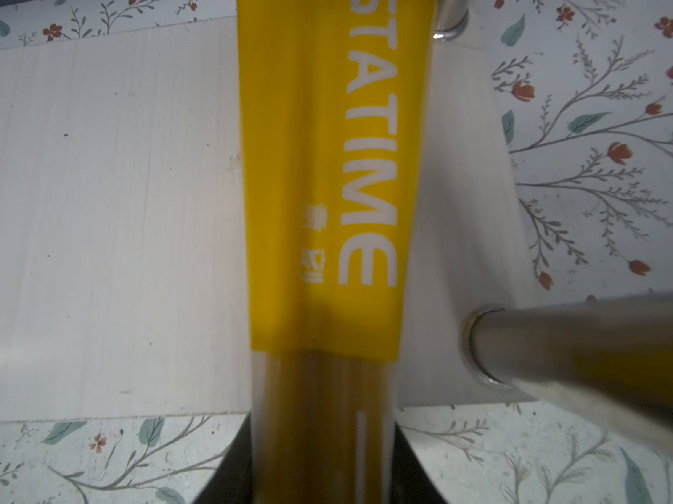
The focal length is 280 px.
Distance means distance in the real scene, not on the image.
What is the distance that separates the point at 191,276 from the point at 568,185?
24.4 centimetres

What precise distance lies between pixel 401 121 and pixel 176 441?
0.214m

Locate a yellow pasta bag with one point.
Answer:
(326, 174)

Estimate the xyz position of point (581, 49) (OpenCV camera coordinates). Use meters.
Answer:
(0.184, -0.143, 0.220)

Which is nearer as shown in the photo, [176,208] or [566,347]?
[566,347]

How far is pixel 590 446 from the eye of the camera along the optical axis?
17.1 cm

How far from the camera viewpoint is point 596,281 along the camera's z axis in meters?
0.188

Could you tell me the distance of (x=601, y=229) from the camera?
0.194 meters

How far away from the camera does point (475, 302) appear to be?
0.407ft

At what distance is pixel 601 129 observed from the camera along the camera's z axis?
20.7cm

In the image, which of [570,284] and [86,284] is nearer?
[86,284]

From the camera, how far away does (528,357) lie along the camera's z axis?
8.6cm

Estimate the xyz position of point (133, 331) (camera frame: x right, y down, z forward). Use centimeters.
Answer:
(-9.4, 3.4, 12.7)

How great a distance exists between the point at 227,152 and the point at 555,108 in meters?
0.232

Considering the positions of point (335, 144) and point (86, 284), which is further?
point (86, 284)

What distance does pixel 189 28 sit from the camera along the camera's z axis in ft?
0.519

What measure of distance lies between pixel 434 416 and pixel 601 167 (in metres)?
0.193

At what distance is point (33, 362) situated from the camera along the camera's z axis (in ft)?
0.412

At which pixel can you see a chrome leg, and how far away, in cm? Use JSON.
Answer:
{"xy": [587, 340], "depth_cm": 6.7}
